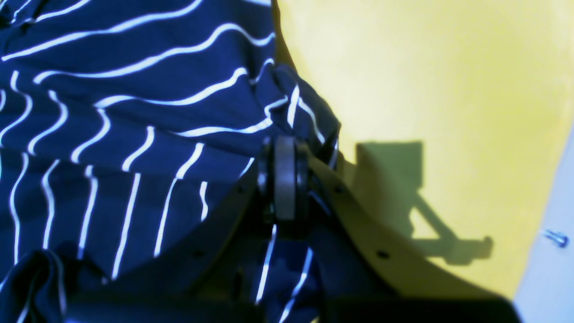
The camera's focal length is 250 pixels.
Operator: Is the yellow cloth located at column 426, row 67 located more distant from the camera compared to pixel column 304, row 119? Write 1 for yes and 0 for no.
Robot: 1
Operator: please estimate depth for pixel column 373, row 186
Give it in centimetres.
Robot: around 17.1 centimetres
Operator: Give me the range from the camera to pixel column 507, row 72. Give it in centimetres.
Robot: around 16.2 centimetres
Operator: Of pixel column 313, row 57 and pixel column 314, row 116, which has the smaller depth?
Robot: pixel column 314, row 116
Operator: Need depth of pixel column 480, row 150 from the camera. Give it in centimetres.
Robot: around 16.6 centimetres
